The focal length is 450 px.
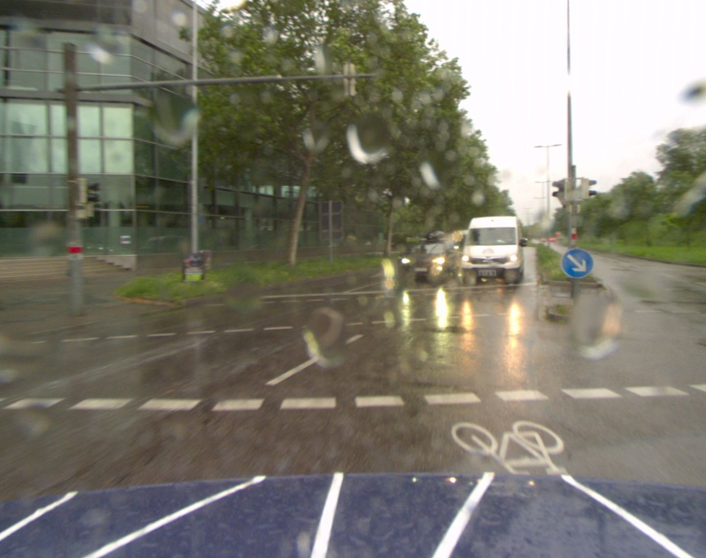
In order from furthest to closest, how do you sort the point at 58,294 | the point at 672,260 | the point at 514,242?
the point at 672,260, the point at 514,242, the point at 58,294

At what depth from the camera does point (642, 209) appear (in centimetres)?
5378

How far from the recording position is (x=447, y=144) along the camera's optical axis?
32277 millimetres

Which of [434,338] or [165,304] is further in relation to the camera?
[165,304]

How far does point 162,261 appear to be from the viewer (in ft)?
84.1

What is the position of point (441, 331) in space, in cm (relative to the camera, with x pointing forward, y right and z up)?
(858, 167, -98)

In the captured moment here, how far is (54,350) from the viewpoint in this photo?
302 inches

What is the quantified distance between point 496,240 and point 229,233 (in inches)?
1623

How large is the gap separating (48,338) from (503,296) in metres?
11.4

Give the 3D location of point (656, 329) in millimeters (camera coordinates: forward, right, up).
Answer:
(8486, 5596, -918)

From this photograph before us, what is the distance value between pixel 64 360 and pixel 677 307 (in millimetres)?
13059

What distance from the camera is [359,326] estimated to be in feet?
30.5

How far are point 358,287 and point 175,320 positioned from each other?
7.15 m

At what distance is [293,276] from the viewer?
65.3ft

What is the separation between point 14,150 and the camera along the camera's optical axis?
102ft

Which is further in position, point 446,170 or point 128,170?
point 446,170

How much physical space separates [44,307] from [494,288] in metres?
13.7

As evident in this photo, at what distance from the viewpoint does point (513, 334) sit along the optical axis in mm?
8111

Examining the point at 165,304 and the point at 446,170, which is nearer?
the point at 165,304

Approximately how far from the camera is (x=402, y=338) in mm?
8044

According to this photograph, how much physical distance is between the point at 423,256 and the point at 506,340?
11.0 metres

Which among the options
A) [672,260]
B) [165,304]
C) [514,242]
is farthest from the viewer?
[672,260]

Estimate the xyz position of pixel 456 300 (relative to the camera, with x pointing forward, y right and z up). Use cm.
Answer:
(1284, 292, -58)
